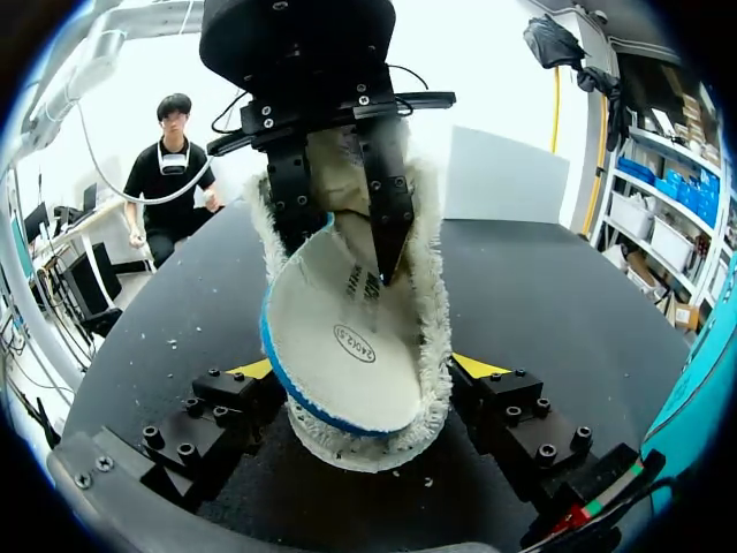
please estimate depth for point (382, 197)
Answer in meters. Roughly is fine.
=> 0.12 meters.
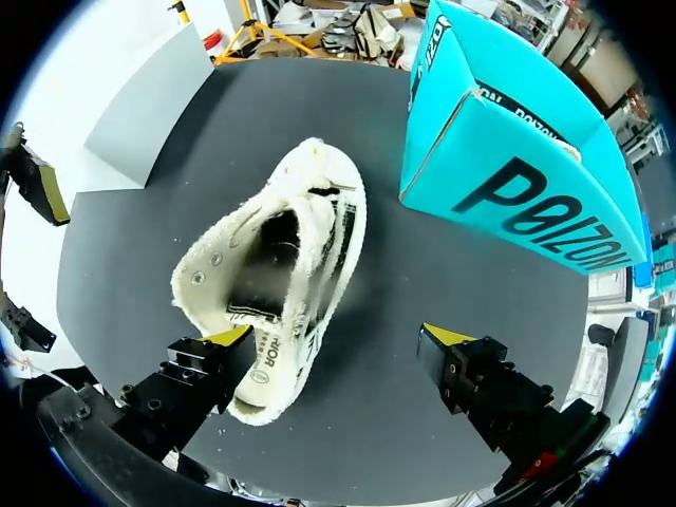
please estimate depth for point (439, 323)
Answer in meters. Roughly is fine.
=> 0.20 meters.
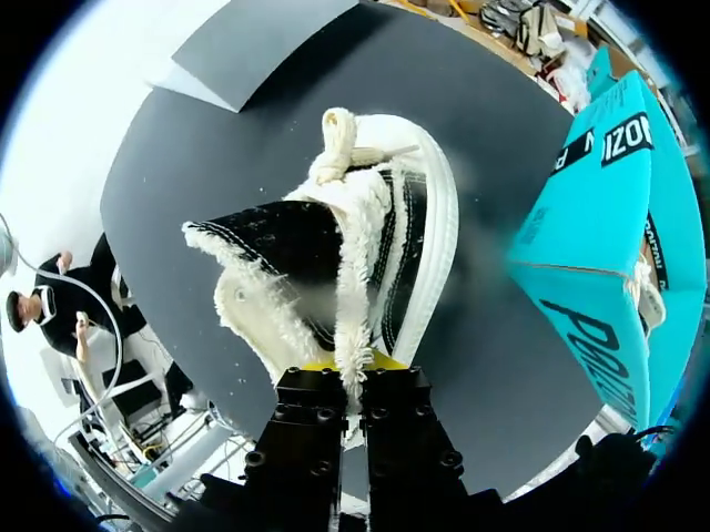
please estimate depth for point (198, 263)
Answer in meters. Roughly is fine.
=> 0.26 meters.
